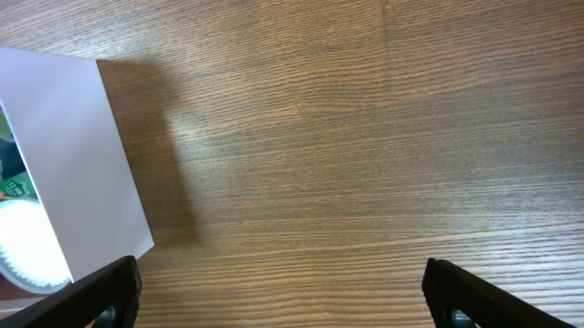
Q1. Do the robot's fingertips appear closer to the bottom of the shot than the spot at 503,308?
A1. no

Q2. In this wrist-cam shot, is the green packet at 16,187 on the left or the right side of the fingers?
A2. left

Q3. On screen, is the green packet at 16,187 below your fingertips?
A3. no

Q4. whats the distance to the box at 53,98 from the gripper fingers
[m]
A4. 0.233

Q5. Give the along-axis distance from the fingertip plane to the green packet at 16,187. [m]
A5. 0.117

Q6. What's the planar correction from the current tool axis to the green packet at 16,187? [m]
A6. left: 0.203, down: 0.036

